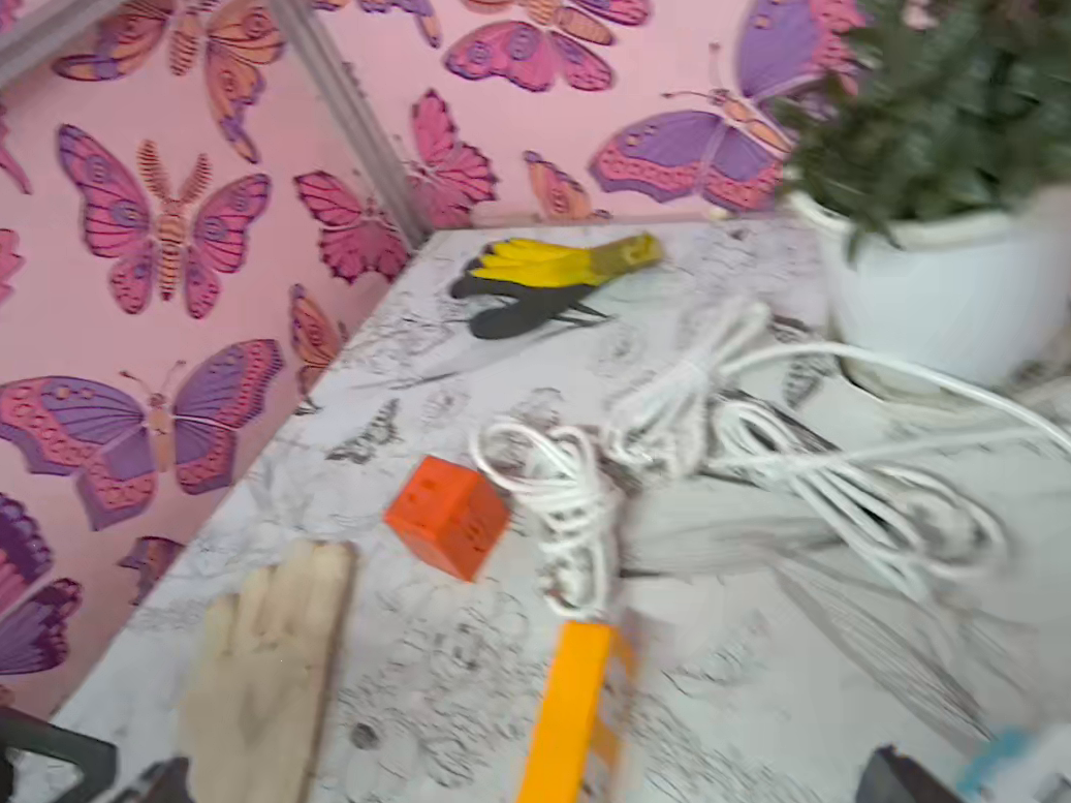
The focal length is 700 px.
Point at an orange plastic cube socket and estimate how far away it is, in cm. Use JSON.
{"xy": [450, 514], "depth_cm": 49.4}
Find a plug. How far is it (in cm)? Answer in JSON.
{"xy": [1056, 794], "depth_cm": 23.8}
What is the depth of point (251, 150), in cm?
79.2
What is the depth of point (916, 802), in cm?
8.2
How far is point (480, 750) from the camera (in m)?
0.43
